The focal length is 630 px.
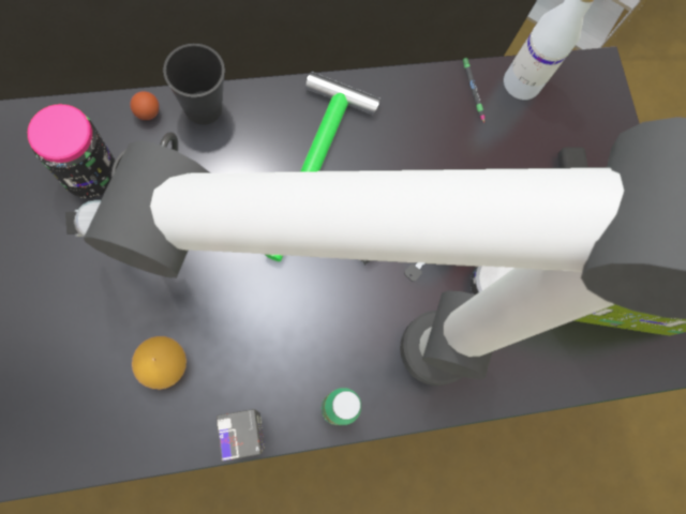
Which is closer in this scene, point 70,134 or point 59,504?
point 70,134

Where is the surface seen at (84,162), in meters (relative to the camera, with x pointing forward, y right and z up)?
(0.778, -0.320, 0.117)

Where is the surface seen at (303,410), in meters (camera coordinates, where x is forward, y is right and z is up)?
(0.830, -0.052, -0.203)

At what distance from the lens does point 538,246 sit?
1.119ft

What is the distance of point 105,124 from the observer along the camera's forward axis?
35.74 inches

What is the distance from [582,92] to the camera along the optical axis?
0.998 metres

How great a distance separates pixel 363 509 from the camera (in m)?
1.537

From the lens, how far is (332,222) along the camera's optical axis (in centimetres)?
39.1

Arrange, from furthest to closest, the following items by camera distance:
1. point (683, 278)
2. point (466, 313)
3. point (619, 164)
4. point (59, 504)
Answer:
1. point (59, 504)
2. point (466, 313)
3. point (619, 164)
4. point (683, 278)

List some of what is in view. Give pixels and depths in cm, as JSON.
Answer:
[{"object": "box", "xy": [240, 434], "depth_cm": 63.5}, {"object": "pen", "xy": [474, 89], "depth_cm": 97.2}, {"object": "jar", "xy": [72, 150], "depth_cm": 75.4}, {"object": "ball", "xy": [145, 105], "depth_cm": 88.1}]

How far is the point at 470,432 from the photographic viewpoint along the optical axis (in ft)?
5.280

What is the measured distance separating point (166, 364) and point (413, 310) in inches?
13.28

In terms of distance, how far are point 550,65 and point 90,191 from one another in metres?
0.662

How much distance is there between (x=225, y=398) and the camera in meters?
0.825

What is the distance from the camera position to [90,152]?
0.776m

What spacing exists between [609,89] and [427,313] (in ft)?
1.606

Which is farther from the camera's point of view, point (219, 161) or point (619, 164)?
point (219, 161)

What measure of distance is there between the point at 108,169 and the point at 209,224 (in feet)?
1.565
